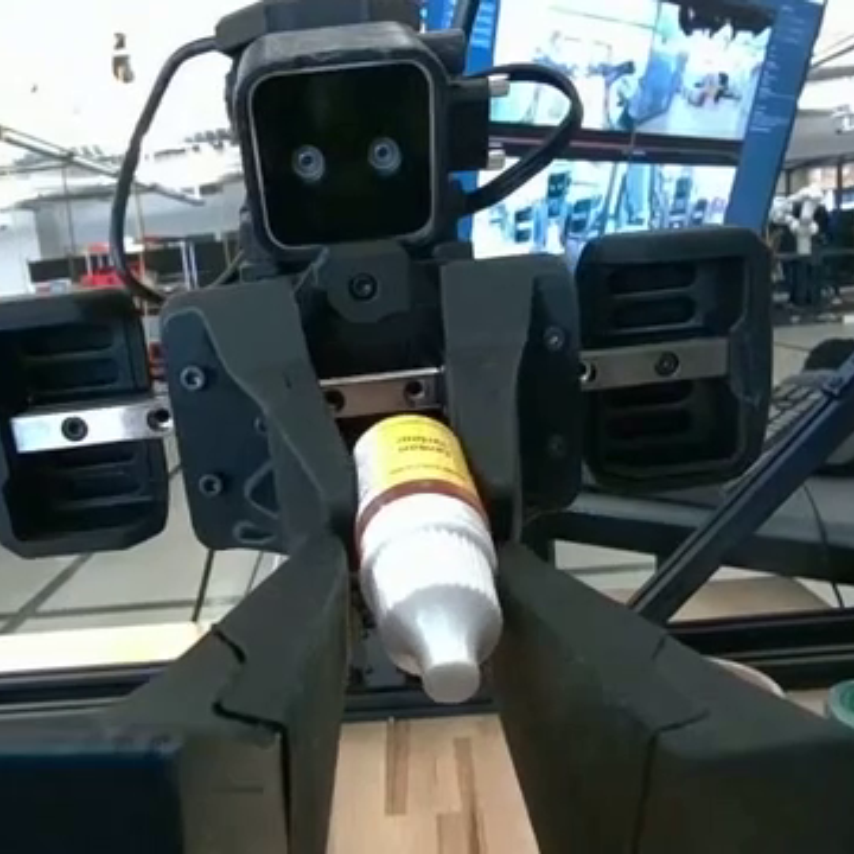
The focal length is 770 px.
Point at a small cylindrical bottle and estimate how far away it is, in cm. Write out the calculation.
Location: (421, 520)
Edge pixels: (362, 567), (494, 550)
Size in pixels = sqrt((494 - 362)^2 + (567 - 550)^2) = 133 px
Actual size: about 1.6 cm
Distance from the camera = focal length * actual size / size in pixels = 770 * 1.6 / 133 = 9.3 cm
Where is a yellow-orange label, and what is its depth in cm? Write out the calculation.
Location: (411, 451)
Edge pixels: (357, 465), (464, 458)
Size in pixels = sqrt((464 - 357)^2 + (465 - 458)^2) = 107 px
Actual size: about 1.5 cm
Distance from the camera = focal length * actual size / size in pixels = 770 * 1.5 / 107 = 10.8 cm
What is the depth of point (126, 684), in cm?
58.5
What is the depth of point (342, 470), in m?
0.116
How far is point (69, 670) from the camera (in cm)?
61.2
